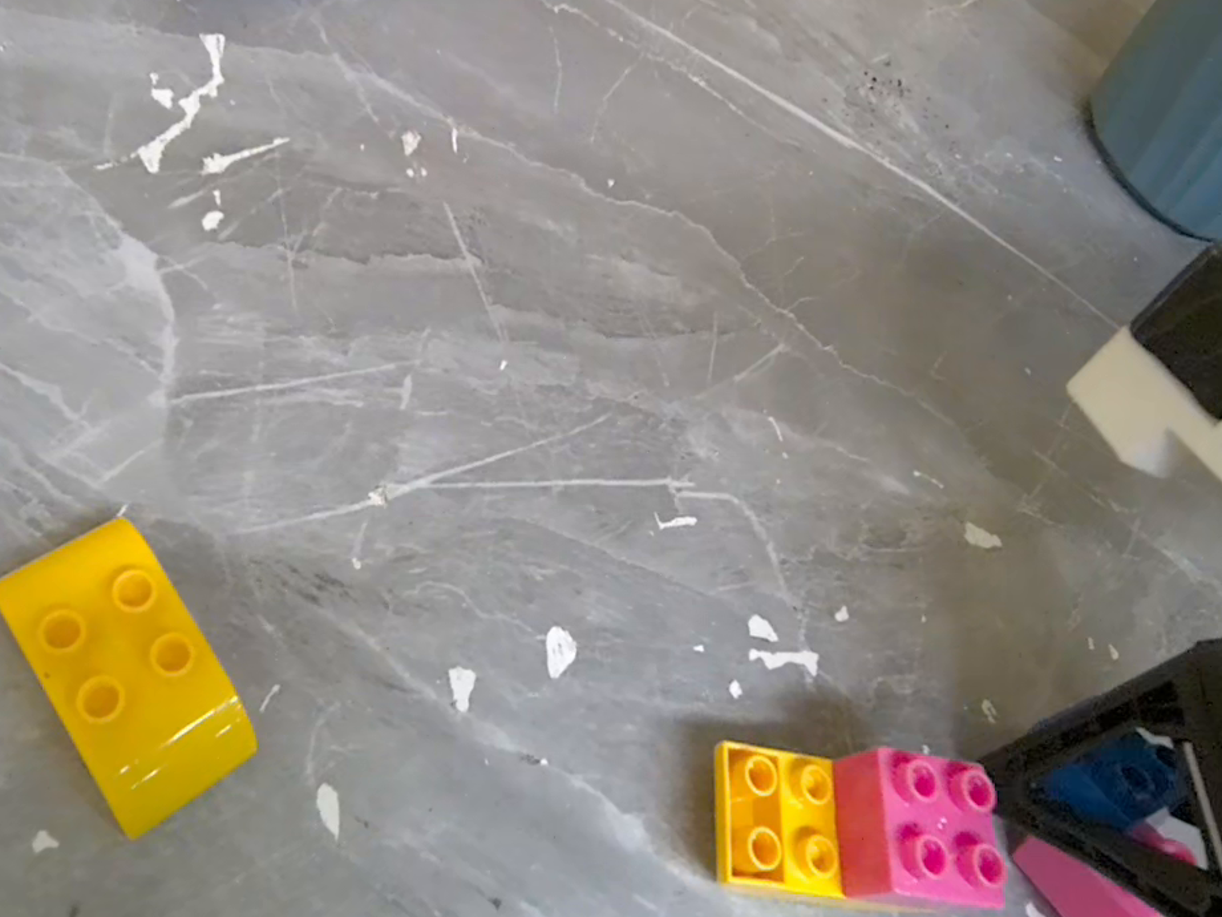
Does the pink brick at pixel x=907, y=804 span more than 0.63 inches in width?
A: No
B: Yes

B

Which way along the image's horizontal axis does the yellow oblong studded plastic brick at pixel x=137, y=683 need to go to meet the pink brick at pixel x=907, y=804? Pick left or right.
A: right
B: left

A

